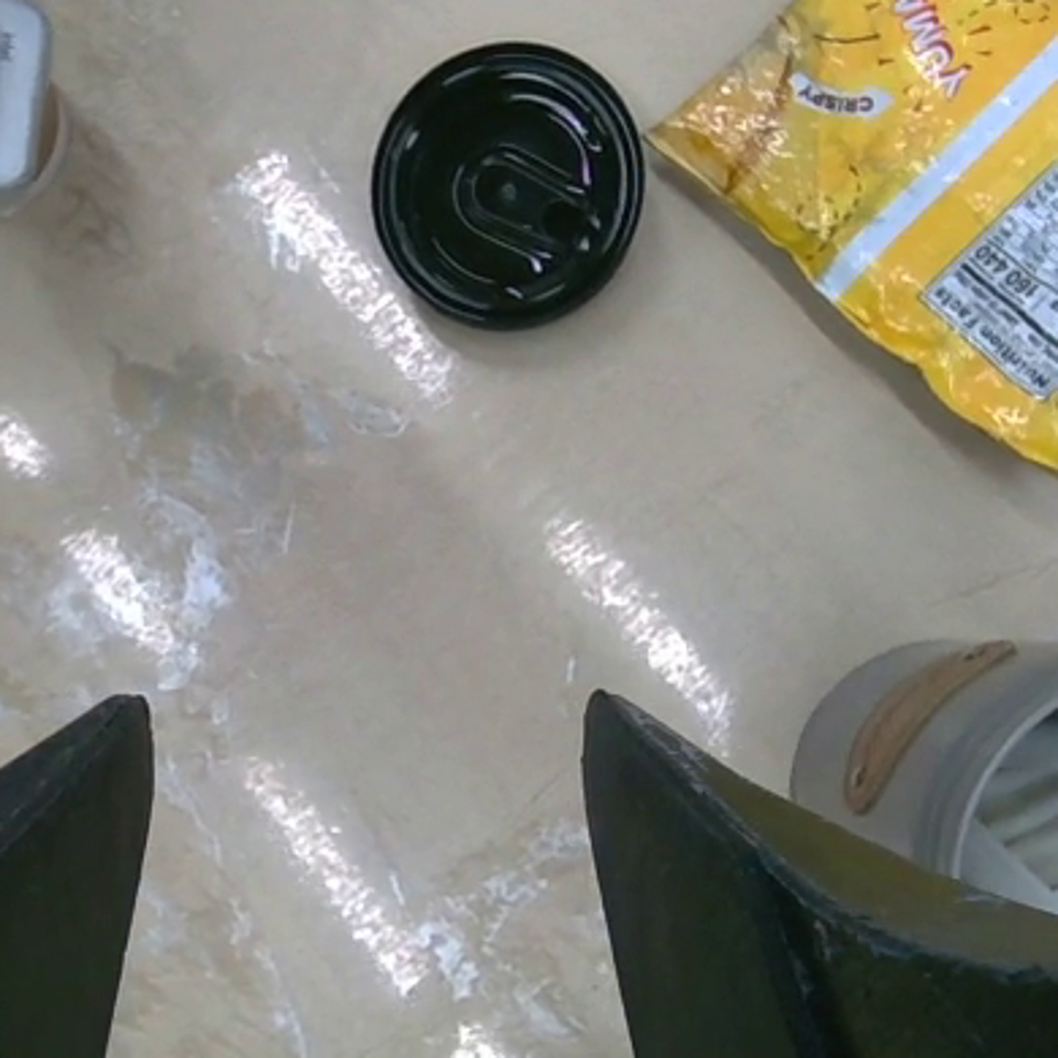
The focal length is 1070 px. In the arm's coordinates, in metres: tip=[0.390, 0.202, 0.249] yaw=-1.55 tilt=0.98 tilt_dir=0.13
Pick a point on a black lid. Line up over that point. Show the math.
Black lid: at (505, 185)
Where the gripper would land: (482, 699)
Gap right in the picture: about 0.012 m
Gap up in the picture: about 0.176 m
Picture right, in the arm's axes = (cos(yaw), sin(yaw)) = (cos(-1.55), sin(-1.55)) = (0.021, -1.000)
Picture up, in the arm's axes = (-sin(yaw), cos(yaw)) = (1.000, 0.021)
Move = gap right * picture right + gap up * picture up = 0.012 * (0.021, -1.000) + 0.176 * (1.000, 0.021) = (0.176, -0.008) m
Goal = tip + move = (0.390, 0.202) + (0.176, -0.008) = (0.566, 0.194) m
Length of the move = sqrt(0.176^2 + (-0.008)^2) = 0.176 m
Already lined up (within 0.02 m)? 0.176 >= 0.02, so no
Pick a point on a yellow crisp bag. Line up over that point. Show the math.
Yellow crisp bag: at (969, 131)
Where the gripper would land: (482, 699)
Gap right in the picture: about 0.159 m
Gap up in the picture: about 0.179 m
Picture right, in the arm's axes = (cos(yaw), sin(yaw)) = (cos(-1.55), sin(-1.55)) = (0.021, -1.000)
Picture up, in the arm's axes = (-sin(yaw), cos(yaw)) = (1.000, 0.021)
Move = gap right * picture right + gap up * picture up = 0.159 * (0.021, -1.000) + 0.179 * (1.000, 0.021) = (0.182, -0.155) m
Goal = tip + move = (0.390, 0.202) + (0.182, -0.155) = (0.572, 0.047) m
Length of the move = sqrt(0.182^2 + (-0.155)^2) = 0.239 m
Already lined up (within 0.02 m)? 0.239 >= 0.02, so no
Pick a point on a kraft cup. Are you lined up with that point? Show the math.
Kraft cup: at (899, 755)
Where the gripper would land: (482, 699)
Gap right in the picture: about 0.108 m
Gap up in the picture: about -0.012 m
Picture right, in the arm's axes = (cos(yaw), sin(yaw)) = (cos(-1.55), sin(-1.55)) = (0.021, -1.000)
Picture up, in the arm's axes = (-sin(yaw), cos(yaw)) = (1.000, 0.021)
Move = gap right * picture right + gap up * picture up = 0.108 * (0.021, -1.000) + (-0.012) * (1.000, 0.021) = (-0.010, -0.108) m
Goal = tip + move = (0.390, 0.202) + (-0.010, -0.108) = (0.380, 0.094) m
Length of the move = sqrt((-0.010)^2 + (-0.108)^2) = 0.108 m
Lined up (within 0.02 m)? 0.108 >= 0.02, so no
